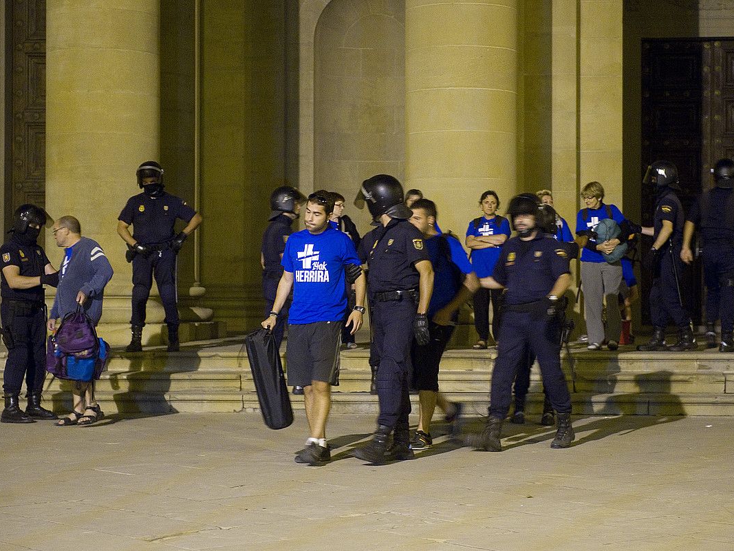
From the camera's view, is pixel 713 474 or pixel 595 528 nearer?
pixel 595 528

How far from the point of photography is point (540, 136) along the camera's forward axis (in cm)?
1611

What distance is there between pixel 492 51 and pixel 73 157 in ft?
15.9

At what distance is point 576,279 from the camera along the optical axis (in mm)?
15730

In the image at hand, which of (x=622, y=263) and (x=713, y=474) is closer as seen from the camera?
(x=713, y=474)

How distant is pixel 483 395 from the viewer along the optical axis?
12.1 meters

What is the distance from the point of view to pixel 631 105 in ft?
59.5

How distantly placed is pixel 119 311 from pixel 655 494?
7.94 metres

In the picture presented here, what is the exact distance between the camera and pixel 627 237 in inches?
521

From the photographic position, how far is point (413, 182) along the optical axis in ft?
46.5

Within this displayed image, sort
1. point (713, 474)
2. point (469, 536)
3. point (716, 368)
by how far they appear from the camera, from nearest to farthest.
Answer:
1. point (469, 536)
2. point (713, 474)
3. point (716, 368)

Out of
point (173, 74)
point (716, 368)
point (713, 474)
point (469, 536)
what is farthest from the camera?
point (173, 74)

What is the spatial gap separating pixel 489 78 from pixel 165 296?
14.2 feet

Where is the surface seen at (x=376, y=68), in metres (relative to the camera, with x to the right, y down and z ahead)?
(0.14, -3.10, 18.45)

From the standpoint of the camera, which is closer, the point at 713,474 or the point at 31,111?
the point at 713,474

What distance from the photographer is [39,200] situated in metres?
18.6

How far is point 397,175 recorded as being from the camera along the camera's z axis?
1840 centimetres

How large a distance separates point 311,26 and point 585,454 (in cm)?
1058

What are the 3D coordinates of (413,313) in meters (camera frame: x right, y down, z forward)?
(0.35, 0.29, 9.23)

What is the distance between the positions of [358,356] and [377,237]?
7.67 ft

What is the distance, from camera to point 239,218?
1795 cm

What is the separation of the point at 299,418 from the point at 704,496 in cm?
506

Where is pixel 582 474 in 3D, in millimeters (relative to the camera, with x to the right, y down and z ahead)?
(1470, 1360, 8379)
